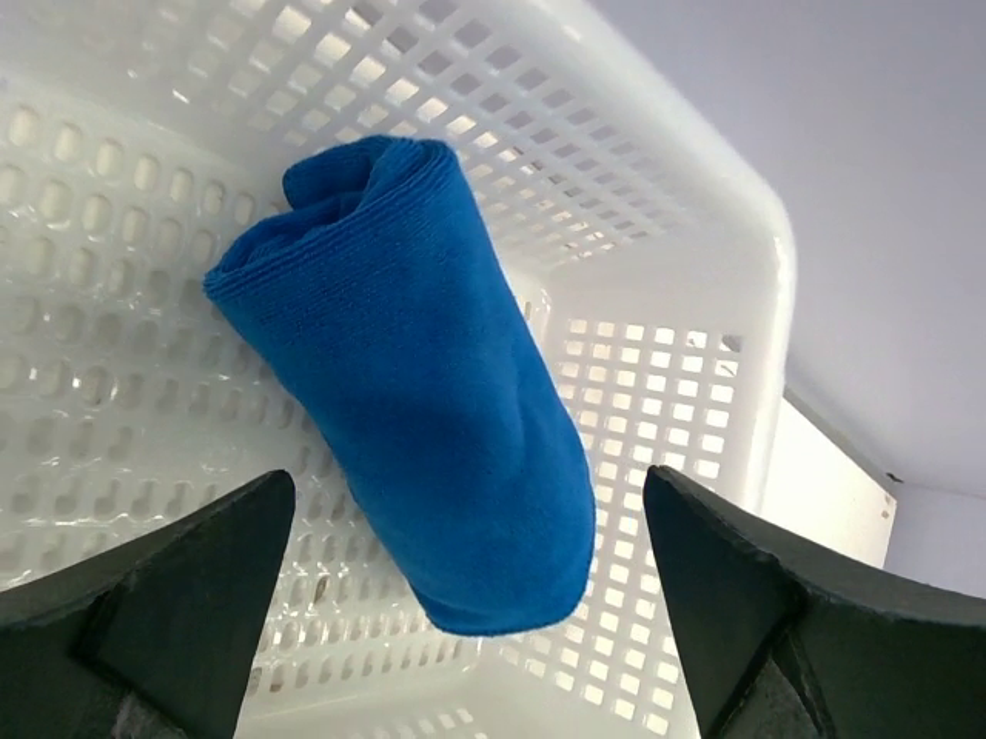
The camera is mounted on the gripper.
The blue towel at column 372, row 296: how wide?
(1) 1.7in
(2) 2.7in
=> (2)
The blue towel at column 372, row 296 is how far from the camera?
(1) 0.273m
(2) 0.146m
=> (2)
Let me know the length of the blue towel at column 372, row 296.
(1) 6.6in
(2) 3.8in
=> (1)
